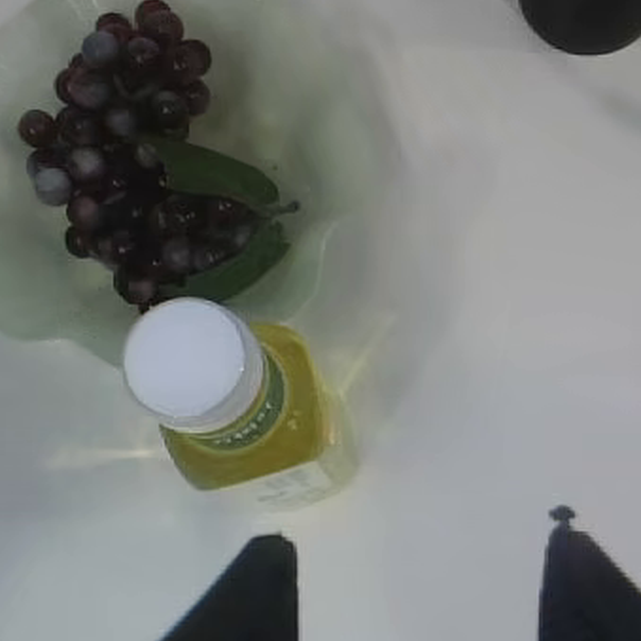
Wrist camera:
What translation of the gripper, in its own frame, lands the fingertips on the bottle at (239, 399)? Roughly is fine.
0.05m left / 0.04m down / 0.16m forward
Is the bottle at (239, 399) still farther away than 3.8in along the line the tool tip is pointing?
yes
